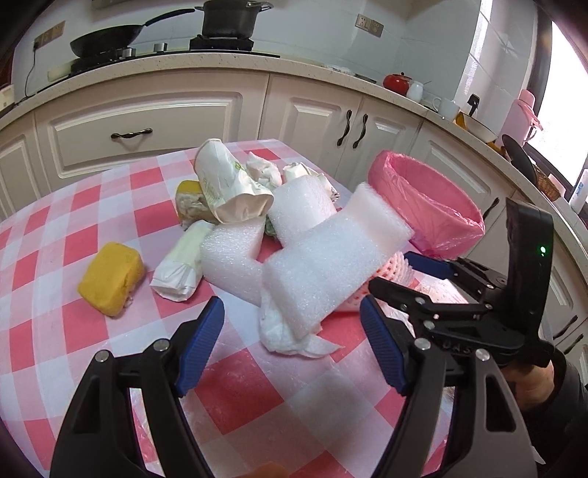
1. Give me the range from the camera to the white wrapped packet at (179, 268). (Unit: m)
About 0.180 m
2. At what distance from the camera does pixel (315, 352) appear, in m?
About 0.167 m
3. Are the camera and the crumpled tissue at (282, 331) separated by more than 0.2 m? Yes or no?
No
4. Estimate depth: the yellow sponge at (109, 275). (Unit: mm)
About 149 mm
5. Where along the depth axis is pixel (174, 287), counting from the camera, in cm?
About 16.6 cm
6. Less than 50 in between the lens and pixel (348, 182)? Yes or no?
Yes
